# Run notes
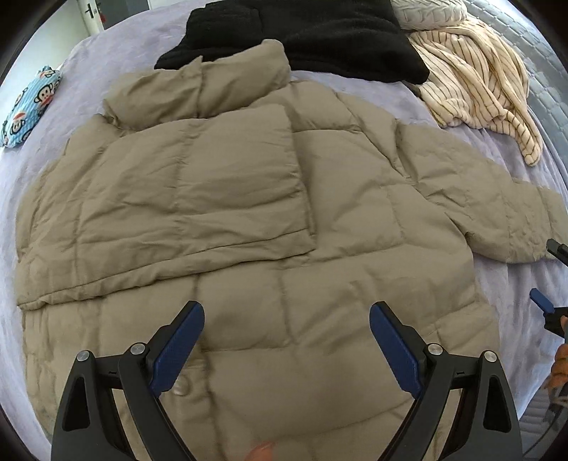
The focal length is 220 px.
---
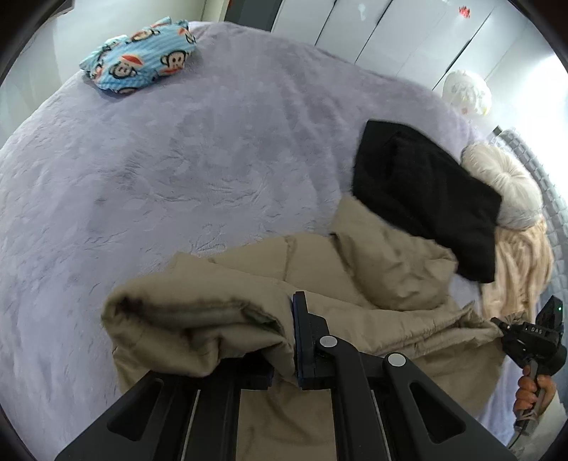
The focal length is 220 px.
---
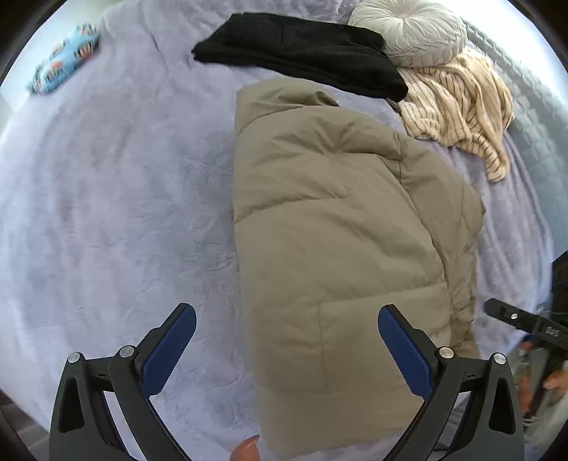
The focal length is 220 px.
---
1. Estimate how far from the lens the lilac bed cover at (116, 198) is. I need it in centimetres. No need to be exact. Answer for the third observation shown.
Maybe 22 cm.
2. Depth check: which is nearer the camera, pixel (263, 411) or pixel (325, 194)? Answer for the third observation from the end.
Pixel (263, 411) sits closer.
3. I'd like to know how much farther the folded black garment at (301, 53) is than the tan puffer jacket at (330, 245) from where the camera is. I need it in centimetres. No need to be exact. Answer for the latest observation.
18 cm farther.
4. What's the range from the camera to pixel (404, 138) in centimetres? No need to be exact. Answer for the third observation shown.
Approximately 19 cm.
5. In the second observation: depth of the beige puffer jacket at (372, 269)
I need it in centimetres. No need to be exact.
Depth: 24 cm.
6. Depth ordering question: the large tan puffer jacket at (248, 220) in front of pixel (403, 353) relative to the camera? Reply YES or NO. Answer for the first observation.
NO.
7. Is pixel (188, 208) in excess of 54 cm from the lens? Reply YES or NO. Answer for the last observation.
NO.
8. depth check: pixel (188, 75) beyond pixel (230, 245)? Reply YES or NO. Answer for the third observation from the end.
YES.
